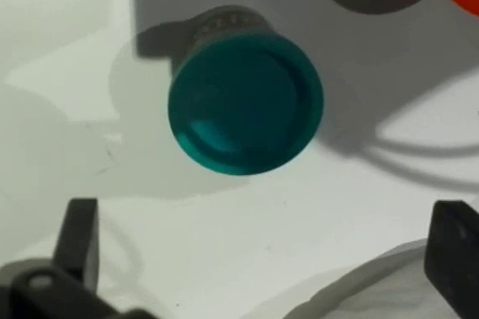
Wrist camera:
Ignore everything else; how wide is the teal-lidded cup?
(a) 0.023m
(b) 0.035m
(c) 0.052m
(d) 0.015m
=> c
